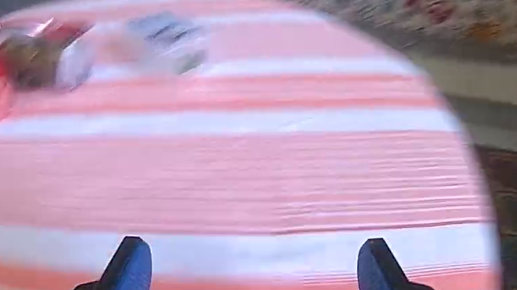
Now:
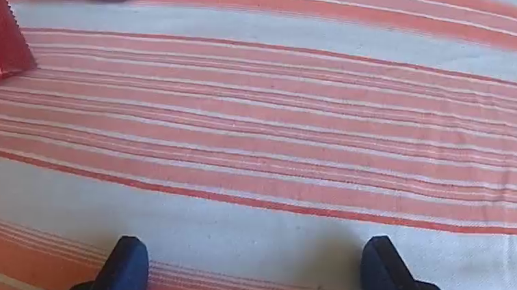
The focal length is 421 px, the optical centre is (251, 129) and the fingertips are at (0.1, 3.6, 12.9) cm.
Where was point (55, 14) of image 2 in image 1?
[10, 126]
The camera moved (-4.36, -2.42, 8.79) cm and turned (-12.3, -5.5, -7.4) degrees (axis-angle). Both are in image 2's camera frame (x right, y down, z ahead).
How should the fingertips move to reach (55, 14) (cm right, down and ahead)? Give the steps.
In image 1: (10, 126)
Lens distortion: too large to triangulate
Depth ≈ 20.7 cm
Right of the camera ≈ -10.7 cm
Down from the camera ≈ -6.3 cm
From the fingertips = (right, down, depth) - fingertips = (-10.7, -6.3, 20.7) - (0.1, 3.6, 12.9) = (-10.8, -9.9, 7.8) cm
Between the fingers? no
